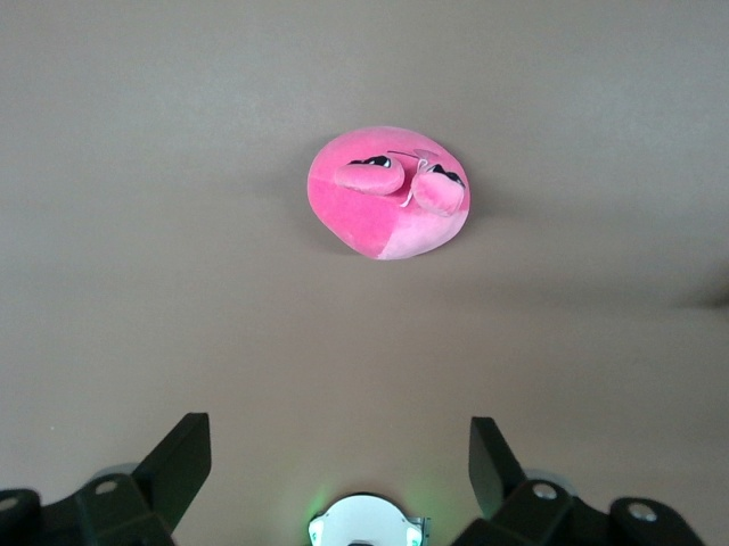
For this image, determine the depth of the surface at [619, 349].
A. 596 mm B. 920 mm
A.
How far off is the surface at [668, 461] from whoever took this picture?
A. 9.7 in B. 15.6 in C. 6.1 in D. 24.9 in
D.
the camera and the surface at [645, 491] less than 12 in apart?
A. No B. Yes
A.
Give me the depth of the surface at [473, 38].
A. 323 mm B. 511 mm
B.
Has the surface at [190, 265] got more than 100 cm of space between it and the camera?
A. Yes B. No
B.
